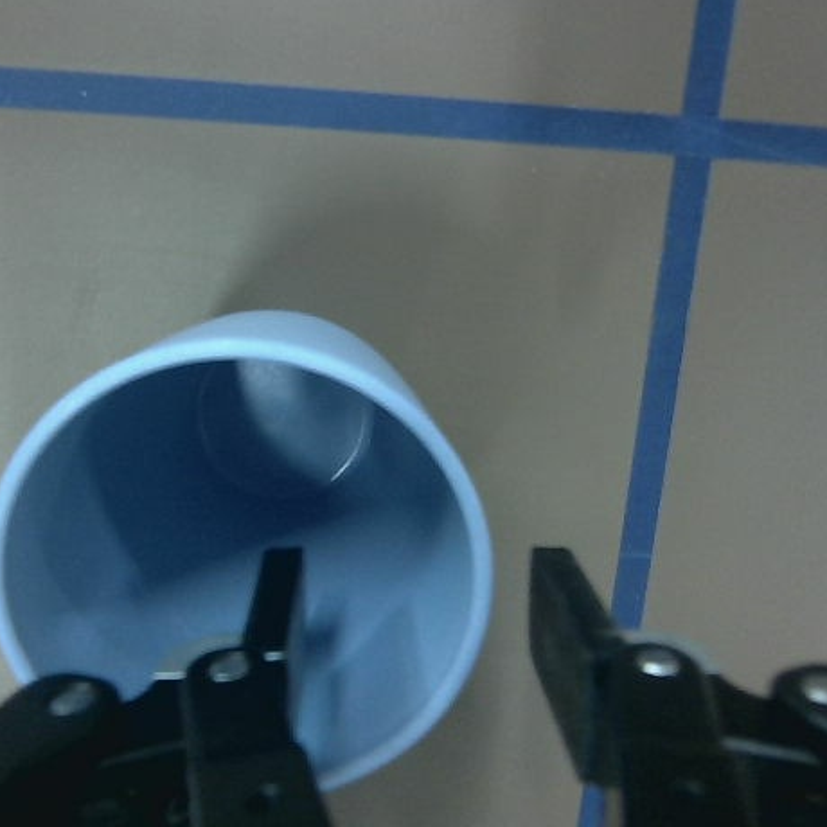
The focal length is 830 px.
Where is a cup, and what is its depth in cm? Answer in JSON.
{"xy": [256, 432], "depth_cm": 22.7}
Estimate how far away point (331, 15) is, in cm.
21.7
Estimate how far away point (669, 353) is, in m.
0.228
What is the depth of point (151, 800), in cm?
10.2
